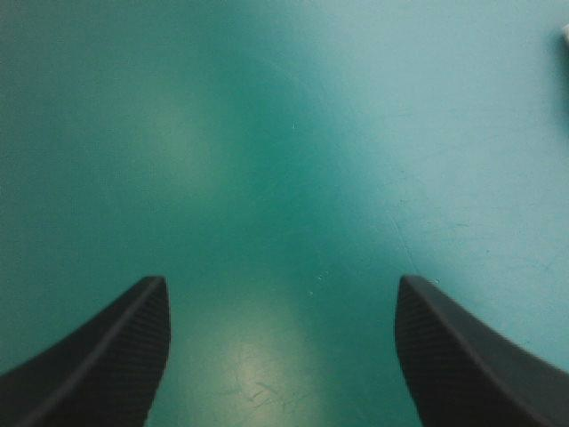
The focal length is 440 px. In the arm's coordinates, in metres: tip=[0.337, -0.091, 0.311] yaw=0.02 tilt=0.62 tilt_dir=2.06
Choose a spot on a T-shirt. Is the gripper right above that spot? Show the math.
T-shirt: pixel (564, 34)
Where the gripper would land: (377, 282)
Offset right in the picture ≈ 0.145 m
Offset up in the picture ≈ 0.174 m
Picture right, in the arm's axes = (cos(yaw), sin(yaw)) = (cos(0.02), sin(0.02)) = (1.000, 0.020)
Picture up, in the arm's axes = (-sin(yaw), cos(yaw)) = (-0.020, 1.000)
Move = offset right × picture right + offset up × picture up = 0.145 × (1.000, 0.020) + 0.174 × (-0.020, 1.000) = (0.142, 0.177) m
Goal = tip + move = (0.337, -0.091) + (0.142, 0.177) = (0.479, 0.086) m
Length of the move = √(0.142² + 0.177²) = 0.227 m
Lined up (within 0.02 m)? 0.227 ≥ 0.02, so no
